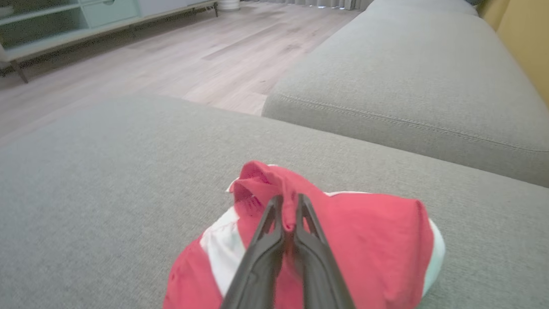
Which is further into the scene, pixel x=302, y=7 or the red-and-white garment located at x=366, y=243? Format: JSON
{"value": "pixel x=302, y=7"}

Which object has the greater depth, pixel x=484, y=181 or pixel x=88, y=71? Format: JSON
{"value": "pixel x=88, y=71"}

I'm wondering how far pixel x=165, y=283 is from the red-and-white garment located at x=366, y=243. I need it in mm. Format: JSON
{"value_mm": 139}

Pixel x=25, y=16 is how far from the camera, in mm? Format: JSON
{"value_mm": 1512}

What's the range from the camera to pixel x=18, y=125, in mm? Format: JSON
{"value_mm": 1168}

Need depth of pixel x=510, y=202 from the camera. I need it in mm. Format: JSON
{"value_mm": 217}

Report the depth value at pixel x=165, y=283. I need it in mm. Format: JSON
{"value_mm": 166}

